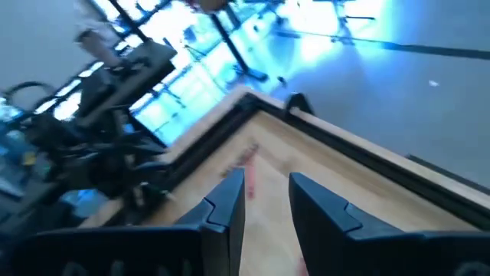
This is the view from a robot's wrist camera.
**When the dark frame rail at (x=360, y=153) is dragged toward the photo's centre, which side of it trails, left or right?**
right

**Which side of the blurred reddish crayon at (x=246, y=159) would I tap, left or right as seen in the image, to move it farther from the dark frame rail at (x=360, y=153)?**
right

